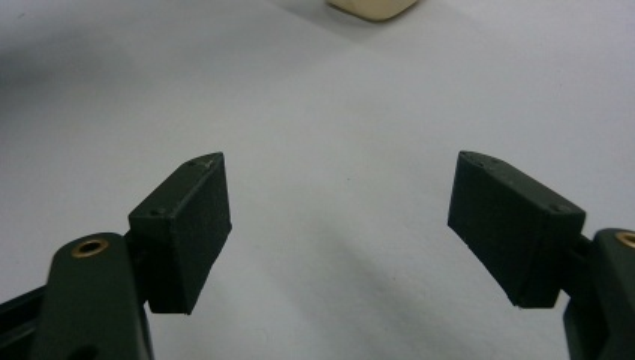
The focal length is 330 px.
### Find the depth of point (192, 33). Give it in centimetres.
Point (192, 33) sits about 28.5 centimetres away.

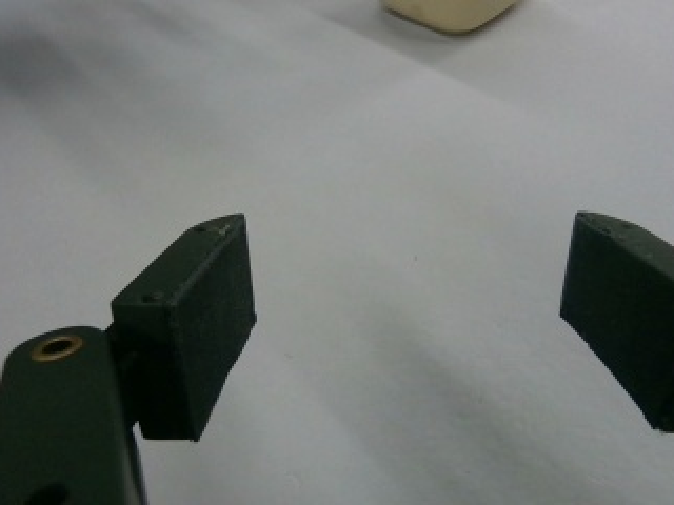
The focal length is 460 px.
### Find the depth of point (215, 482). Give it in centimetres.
Point (215, 482) sits about 14.1 centimetres away.

